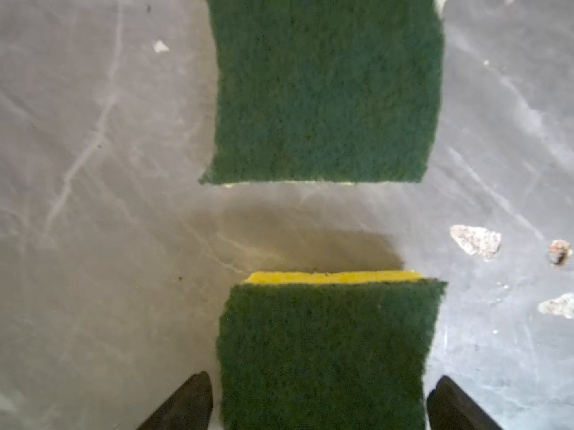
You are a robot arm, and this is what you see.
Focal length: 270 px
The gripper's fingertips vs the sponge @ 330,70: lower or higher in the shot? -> lower
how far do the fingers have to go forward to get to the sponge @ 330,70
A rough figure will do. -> about 3 cm
